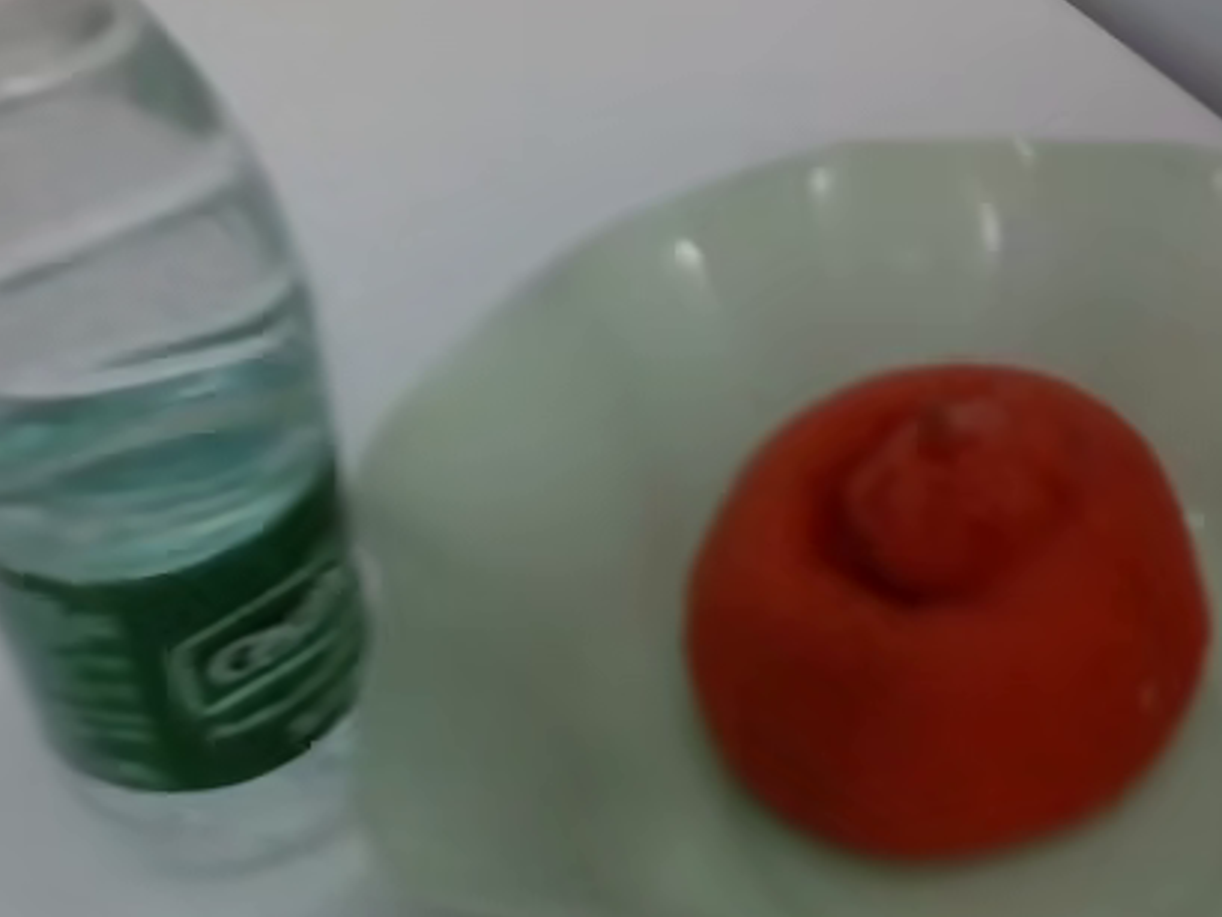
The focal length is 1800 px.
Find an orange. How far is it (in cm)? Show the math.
Location: (945, 610)
Edges: (695, 695), (1188, 531)
Span in the image = √((1188 − 695)² + (695 − 531)²) = 520 px
True span ≈ 8.3 cm
Depth = focal length × true span / span in the image = 1800 × 8.3 / 520 = 28.7 cm
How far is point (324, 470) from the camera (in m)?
0.267
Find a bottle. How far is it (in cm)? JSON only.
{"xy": [135, 458], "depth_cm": 24.0}
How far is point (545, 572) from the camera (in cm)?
31.3
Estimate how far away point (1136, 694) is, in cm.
28.4
